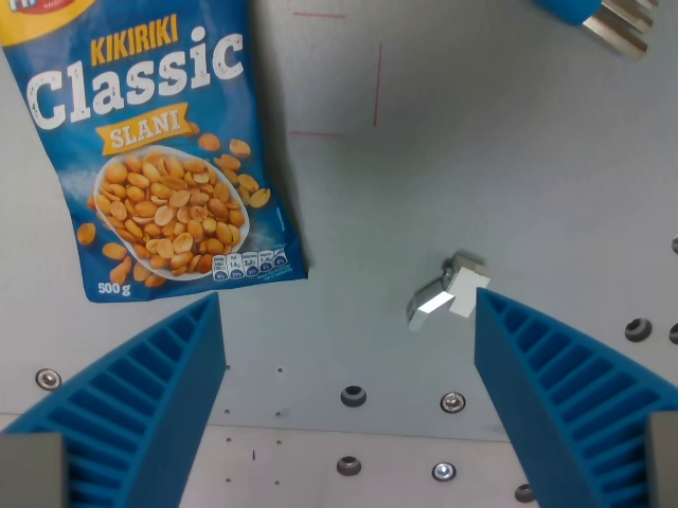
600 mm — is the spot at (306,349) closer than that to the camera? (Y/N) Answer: Y.
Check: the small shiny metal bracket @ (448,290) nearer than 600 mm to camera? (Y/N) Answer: Y.
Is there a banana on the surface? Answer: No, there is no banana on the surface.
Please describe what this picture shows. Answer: The picture shows a blue bag of peanuts and a small shiny metal piece on a grey metallic surface, with a partly visible blue and metal object at the top right and two blue ribbed gripper fingers in the foreground.
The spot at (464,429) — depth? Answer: 455 mm.
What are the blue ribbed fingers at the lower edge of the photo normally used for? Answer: They are normally used for grasping and holding objects.
